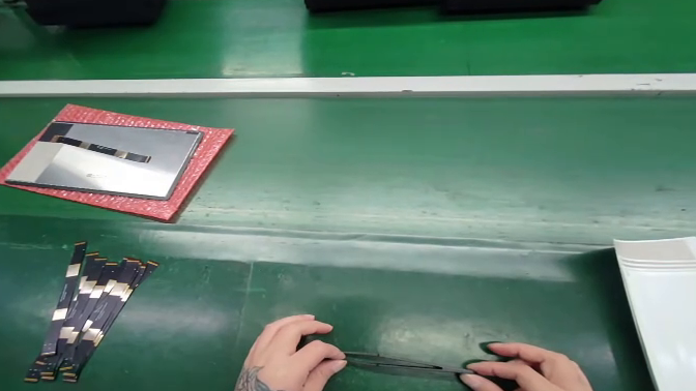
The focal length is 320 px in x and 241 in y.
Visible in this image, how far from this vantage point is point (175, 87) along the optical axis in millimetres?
525

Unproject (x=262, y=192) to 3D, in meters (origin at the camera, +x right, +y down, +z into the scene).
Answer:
(-0.105, -0.005, 0.397)

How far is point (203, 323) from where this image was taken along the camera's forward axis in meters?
0.27

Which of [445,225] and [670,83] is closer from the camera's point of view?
[445,225]

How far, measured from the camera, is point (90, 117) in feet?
1.55

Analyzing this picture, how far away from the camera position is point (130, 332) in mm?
260

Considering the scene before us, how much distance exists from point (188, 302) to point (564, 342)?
1.165ft

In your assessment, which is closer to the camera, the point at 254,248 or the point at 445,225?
the point at 254,248

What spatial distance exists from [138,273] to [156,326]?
79 millimetres

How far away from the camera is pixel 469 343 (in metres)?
0.28

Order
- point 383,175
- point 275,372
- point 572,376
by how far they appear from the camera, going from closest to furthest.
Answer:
point 275,372, point 572,376, point 383,175

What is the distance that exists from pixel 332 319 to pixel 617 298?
0.26 meters

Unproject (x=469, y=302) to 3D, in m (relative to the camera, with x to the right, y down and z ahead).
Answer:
(0.115, 0.134, 0.304)

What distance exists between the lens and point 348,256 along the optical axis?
1.074ft

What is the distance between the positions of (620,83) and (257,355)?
612mm

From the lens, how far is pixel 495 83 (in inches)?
20.78

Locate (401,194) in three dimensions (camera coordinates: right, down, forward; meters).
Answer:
(0.059, 0.002, 0.400)

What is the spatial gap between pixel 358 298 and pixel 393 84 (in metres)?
0.40

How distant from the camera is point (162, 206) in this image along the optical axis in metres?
0.37

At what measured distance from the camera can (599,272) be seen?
13.23 inches

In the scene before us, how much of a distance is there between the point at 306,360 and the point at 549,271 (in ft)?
0.85

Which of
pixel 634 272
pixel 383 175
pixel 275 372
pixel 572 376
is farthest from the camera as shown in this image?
pixel 383 175

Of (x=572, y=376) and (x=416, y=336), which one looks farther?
(x=416, y=336)
